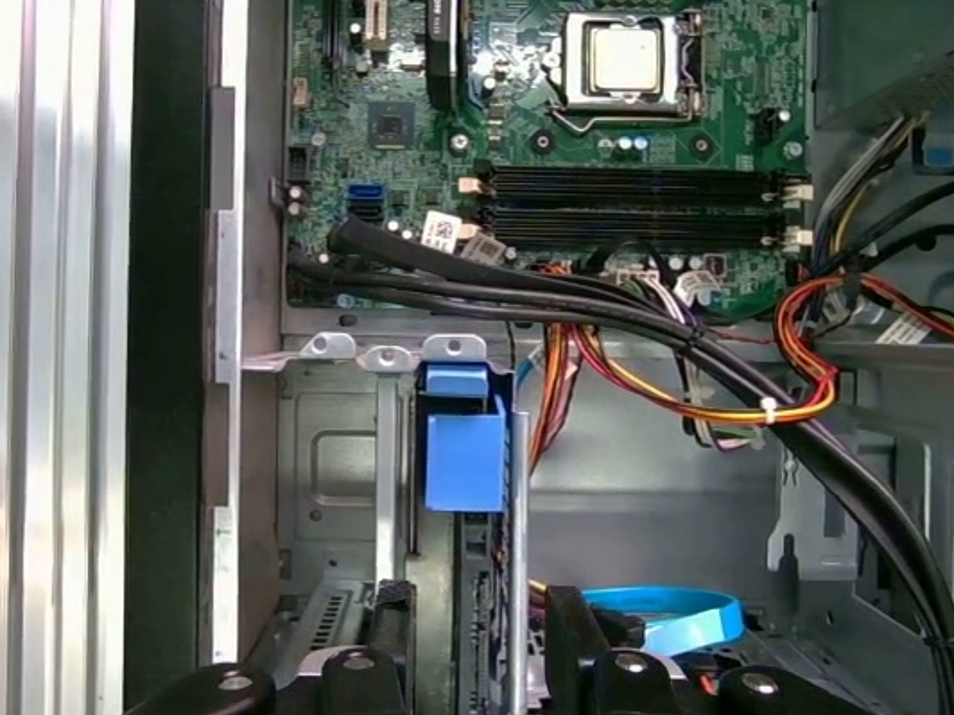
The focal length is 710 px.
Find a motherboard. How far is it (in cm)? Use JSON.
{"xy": [583, 108], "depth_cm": 32.7}
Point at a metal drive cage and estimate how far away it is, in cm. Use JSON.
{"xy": [388, 475], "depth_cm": 19.5}
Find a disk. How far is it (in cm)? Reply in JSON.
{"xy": [461, 454], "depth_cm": 19.1}
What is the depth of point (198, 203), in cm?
17.5
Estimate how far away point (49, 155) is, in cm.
35.0
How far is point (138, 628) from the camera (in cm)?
17.4
